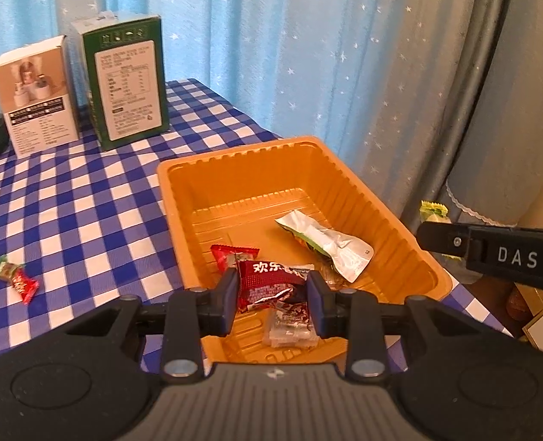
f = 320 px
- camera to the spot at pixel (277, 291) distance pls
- Estimated at 0.147 metres.
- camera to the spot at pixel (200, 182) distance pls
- Estimated at 0.376 metres.
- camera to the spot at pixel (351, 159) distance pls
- Estimated at 1.234 metres.
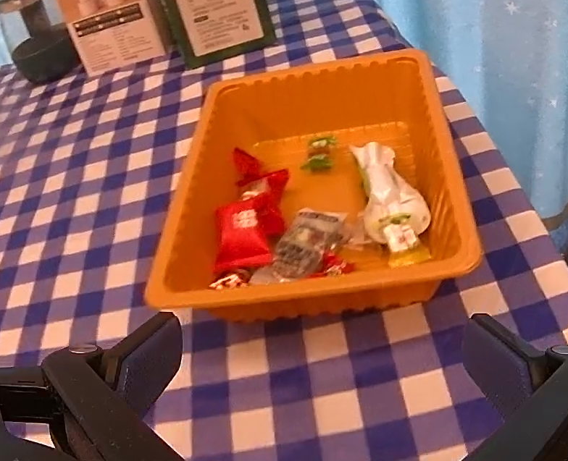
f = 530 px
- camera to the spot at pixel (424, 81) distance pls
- Estimated at 0.448 metres.
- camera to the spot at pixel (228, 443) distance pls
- Estimated at 0.330 metres.
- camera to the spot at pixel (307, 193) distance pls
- Estimated at 0.478 metres.
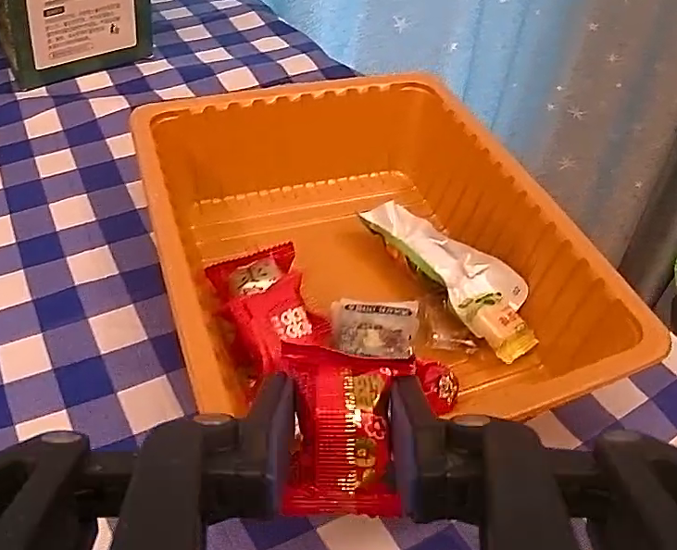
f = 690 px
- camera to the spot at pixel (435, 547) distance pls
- Estimated at 0.292 metres.
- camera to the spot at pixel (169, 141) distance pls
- Estimated at 0.417 metres.
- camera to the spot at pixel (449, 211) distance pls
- Estimated at 0.449 metres.
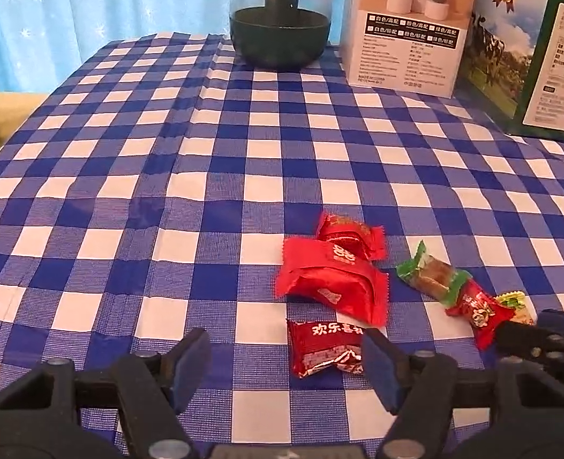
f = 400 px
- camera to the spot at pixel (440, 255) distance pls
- Estimated at 0.258 metres.
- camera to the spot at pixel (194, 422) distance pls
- Estimated at 0.173 metres.
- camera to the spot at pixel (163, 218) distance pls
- Estimated at 0.267 metres.
